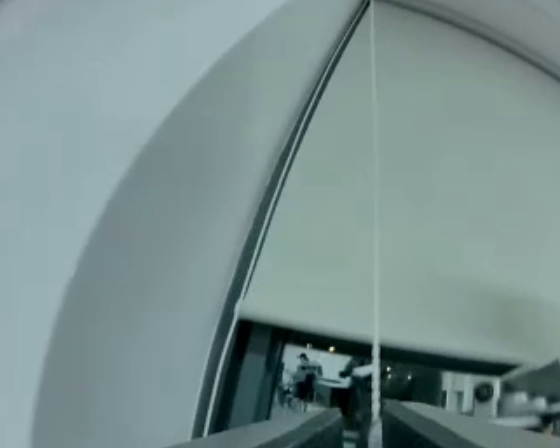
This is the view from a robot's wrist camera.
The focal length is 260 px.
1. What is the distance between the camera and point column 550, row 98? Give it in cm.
around 58.8 cm
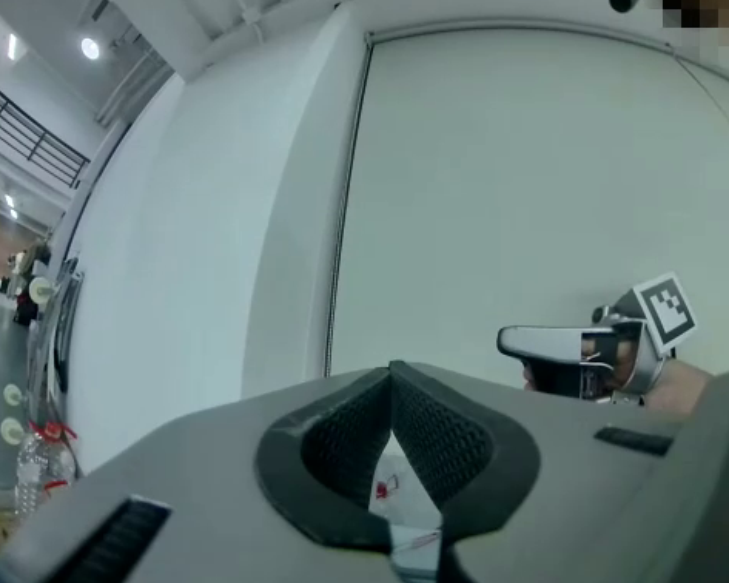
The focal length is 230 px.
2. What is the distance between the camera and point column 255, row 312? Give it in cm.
around 32.7 cm
